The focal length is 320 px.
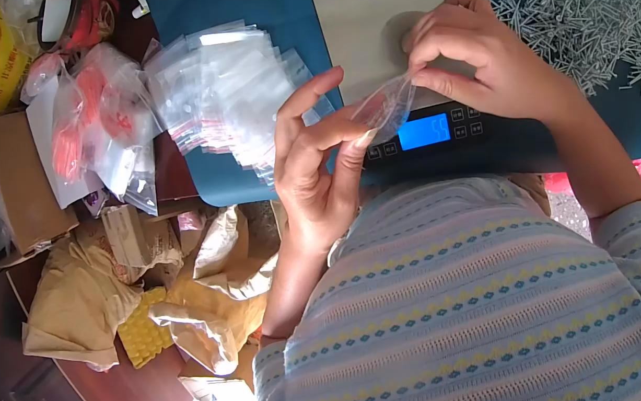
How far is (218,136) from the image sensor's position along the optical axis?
1.334ft

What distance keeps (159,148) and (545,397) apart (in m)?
0.541

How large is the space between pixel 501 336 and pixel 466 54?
18.1 centimetres

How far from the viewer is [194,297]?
735mm

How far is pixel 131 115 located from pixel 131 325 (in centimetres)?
92.9

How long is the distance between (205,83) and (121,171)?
7.26 inches

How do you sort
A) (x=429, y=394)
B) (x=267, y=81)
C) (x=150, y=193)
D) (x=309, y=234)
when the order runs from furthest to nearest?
(x=150, y=193), (x=267, y=81), (x=309, y=234), (x=429, y=394)

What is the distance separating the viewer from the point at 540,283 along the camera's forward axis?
0.166 meters

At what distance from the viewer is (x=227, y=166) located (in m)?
0.428

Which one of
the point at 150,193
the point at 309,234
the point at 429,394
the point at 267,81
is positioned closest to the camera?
the point at 429,394

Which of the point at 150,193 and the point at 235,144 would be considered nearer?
the point at 235,144

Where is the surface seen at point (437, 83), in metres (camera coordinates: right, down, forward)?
(0.083, -0.083, 0.208)

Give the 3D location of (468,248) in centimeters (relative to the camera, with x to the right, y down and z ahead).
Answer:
(10.2, 3.5, 20.6)

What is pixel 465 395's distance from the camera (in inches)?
5.86

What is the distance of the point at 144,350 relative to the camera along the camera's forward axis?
1.029 metres

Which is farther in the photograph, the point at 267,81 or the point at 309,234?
the point at 267,81

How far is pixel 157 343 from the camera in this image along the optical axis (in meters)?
1.114

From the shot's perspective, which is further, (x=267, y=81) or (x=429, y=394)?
(x=267, y=81)

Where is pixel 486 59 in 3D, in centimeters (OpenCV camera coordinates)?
(10.6, -9.0, 17.2)

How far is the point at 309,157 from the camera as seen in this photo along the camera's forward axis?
19.9cm

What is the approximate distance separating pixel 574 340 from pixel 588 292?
3.6 cm

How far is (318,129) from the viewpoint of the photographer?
197 mm

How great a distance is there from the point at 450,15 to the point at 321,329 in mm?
248
